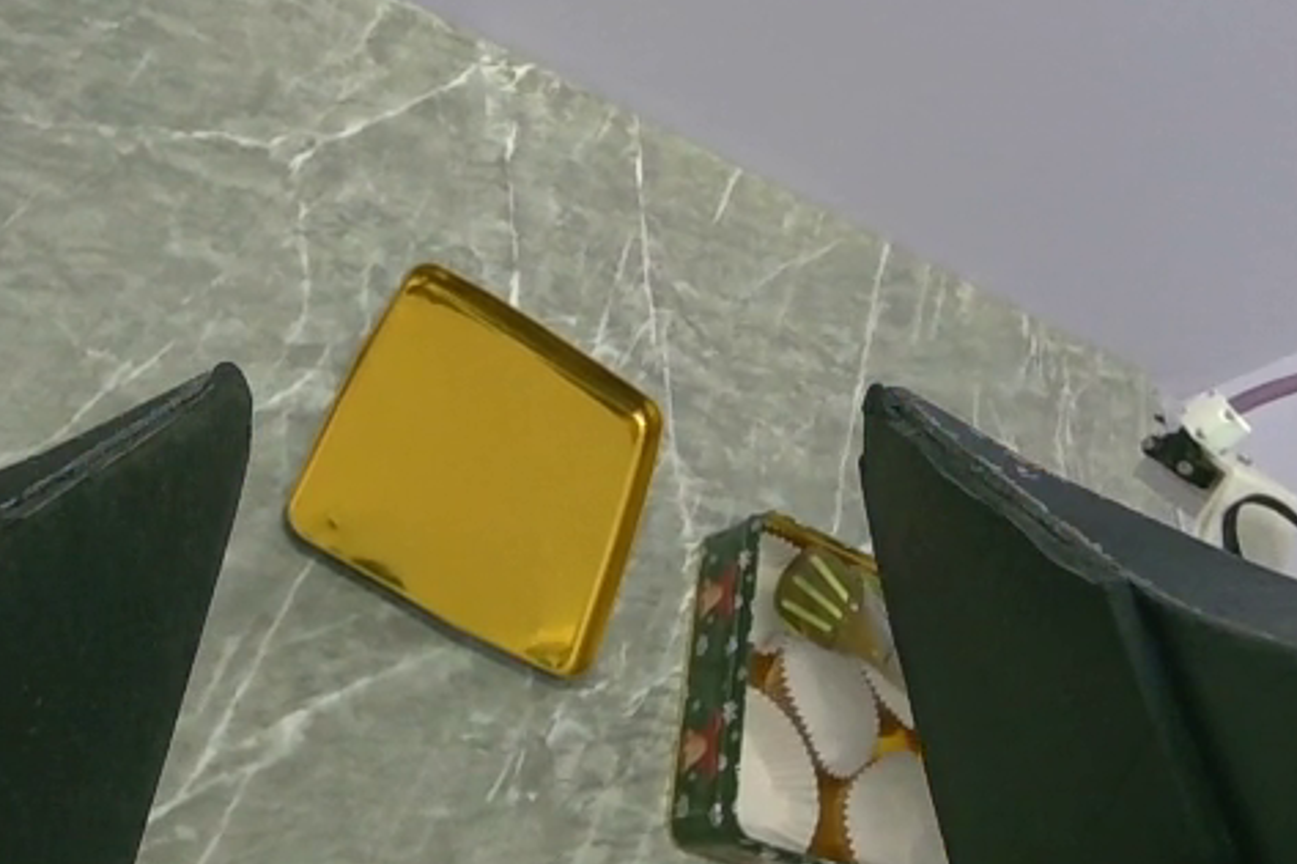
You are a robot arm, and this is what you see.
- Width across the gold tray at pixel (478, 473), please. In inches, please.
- 7 inches.
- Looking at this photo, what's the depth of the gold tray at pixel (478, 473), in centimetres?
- 57 centimetres.
